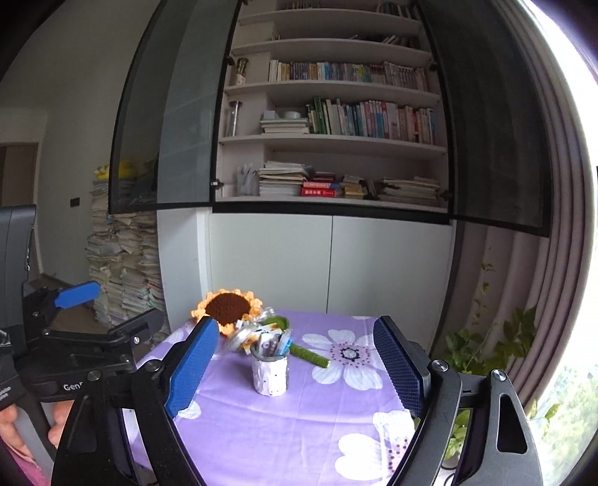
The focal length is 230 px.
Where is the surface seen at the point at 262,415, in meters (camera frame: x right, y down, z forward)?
(-0.061, 0.282, 0.334)

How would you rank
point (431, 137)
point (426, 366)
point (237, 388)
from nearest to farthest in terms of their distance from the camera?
point (426, 366), point (237, 388), point (431, 137)

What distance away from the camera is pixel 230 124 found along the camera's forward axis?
897mm

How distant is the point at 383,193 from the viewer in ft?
3.14

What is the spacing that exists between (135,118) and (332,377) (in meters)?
0.85

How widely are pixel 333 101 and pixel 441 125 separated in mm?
530

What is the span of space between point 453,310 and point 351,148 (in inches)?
35.02

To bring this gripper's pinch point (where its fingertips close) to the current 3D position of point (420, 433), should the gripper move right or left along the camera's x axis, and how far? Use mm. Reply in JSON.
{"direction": "right", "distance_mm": 35}

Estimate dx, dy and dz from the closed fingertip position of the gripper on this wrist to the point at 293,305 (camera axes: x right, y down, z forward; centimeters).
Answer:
(-1.7, 17.6, 84.5)

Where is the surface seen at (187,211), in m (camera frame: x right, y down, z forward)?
(-0.462, -0.186, 0.881)

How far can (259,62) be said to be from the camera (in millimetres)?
837

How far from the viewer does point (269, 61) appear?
837 millimetres

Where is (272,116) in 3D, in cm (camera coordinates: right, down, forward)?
(-11.1, -62.1, 89.2)

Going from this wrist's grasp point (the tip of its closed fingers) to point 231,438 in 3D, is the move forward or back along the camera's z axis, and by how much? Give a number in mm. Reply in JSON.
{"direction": "forward", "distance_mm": 145}

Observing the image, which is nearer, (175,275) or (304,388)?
(304,388)

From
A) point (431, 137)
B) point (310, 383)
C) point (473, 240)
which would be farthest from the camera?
point (431, 137)

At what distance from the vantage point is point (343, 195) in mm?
914

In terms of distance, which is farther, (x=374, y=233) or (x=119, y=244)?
(x=119, y=244)

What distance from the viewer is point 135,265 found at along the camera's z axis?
1.10 meters

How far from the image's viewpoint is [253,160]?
95.3 centimetres

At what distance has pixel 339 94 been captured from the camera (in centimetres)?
88.9

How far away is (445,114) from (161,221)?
136.7cm

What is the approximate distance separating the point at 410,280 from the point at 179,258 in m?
1.00

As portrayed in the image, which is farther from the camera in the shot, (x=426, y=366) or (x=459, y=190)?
(x=459, y=190)

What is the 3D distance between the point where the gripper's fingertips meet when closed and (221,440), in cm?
31.7

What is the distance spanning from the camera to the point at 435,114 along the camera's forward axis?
31.82 inches

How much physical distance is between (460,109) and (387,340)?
1.06m
